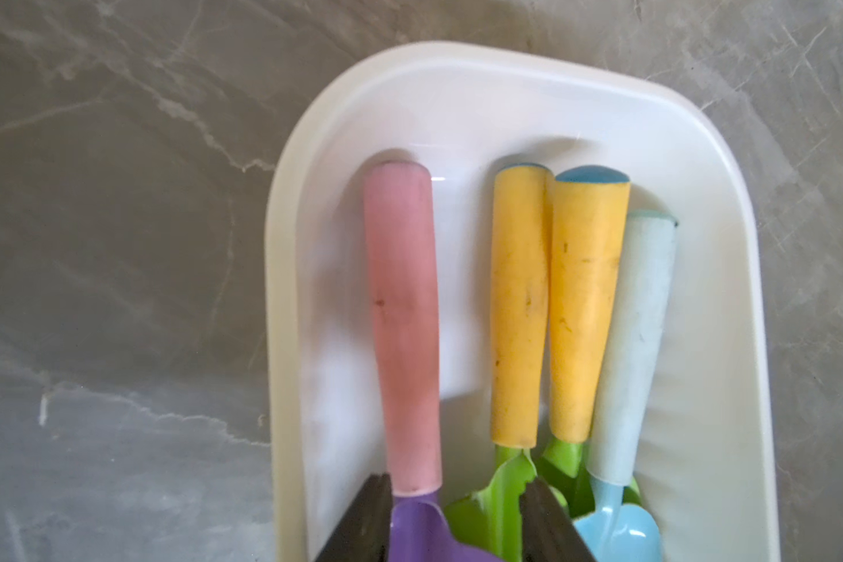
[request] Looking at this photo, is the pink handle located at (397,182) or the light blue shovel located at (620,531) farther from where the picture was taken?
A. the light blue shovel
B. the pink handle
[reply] A
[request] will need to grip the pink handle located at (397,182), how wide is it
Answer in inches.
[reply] 0.8 inches
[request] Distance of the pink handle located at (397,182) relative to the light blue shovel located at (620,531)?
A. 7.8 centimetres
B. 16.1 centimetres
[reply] B
